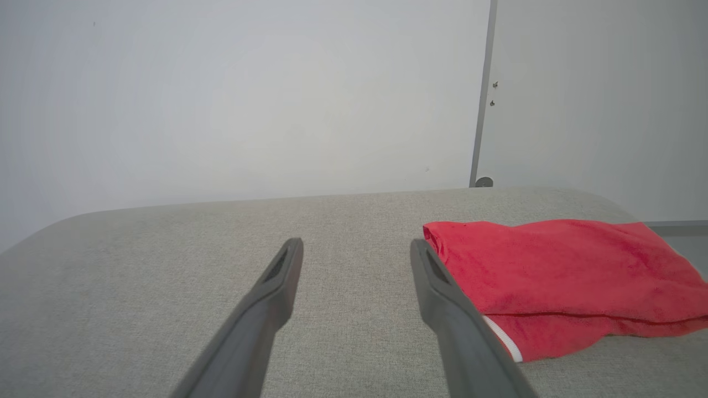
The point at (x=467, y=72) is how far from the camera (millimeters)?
544 mm
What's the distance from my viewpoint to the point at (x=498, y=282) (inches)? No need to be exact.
9 in
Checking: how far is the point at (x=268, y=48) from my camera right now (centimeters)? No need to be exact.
55 cm
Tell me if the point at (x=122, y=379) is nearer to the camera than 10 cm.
no
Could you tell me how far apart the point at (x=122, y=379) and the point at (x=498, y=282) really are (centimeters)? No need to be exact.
33 cm
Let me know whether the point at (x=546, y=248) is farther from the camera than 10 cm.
yes
